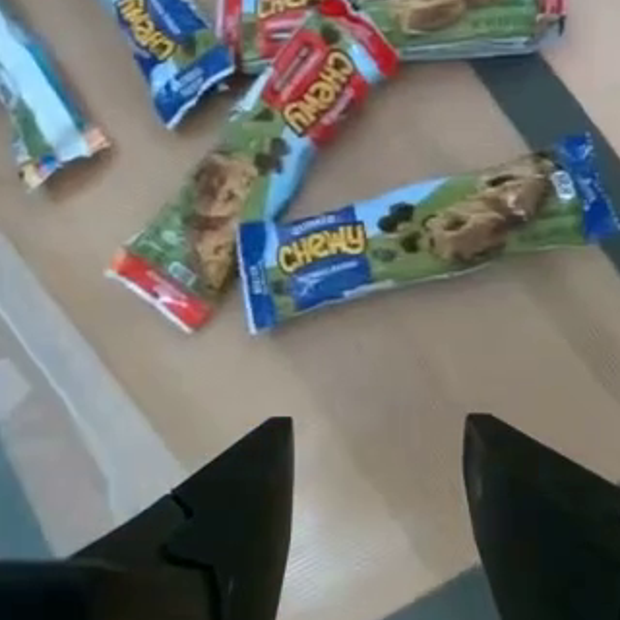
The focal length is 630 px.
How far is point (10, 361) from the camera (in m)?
0.271
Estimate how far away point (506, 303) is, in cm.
24.1
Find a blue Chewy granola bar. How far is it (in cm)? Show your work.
Location: (186, 61)
Opposite edges: (137, 54), (205, 21)
Size in the image = sqrt((205 - 137)^2 + (54 - 21)^2) = 76 px
Actual size: about 3.1 cm
Depth = focal length * actual size / size in the image = 630 * 3.1 / 76 = 25.7 cm
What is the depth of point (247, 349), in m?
0.255
